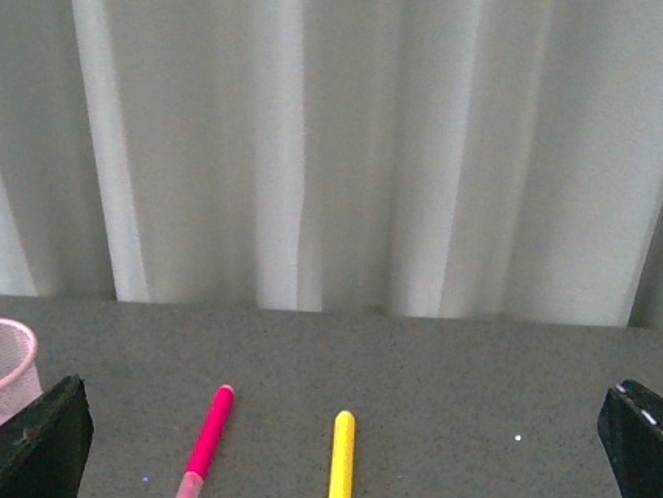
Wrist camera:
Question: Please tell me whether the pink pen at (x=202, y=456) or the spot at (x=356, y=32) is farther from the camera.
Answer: spot at (x=356, y=32)

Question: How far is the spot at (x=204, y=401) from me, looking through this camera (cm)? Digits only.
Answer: 52.0

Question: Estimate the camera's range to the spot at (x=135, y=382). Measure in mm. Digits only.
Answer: 539

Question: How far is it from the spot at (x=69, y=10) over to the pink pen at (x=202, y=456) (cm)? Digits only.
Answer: 41.5

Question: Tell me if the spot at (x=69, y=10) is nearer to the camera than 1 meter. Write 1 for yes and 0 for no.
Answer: 1

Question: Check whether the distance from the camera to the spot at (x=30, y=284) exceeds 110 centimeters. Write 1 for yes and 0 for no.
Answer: 0

